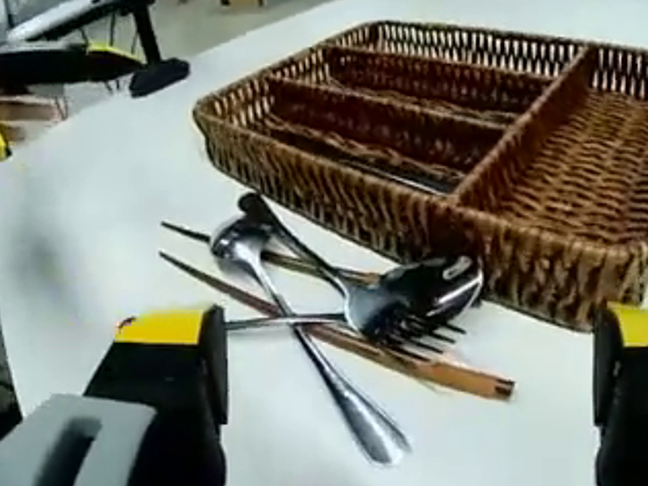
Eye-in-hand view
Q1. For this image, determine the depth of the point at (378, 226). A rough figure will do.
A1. 9in

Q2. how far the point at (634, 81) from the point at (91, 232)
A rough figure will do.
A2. 19in

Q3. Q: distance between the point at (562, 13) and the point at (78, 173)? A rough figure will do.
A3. 27in

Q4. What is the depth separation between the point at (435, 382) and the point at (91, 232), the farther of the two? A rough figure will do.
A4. 6in

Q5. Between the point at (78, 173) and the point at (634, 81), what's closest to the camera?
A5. the point at (634, 81)

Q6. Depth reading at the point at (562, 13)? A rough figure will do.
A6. 20in

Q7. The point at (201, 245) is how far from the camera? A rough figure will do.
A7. 11in

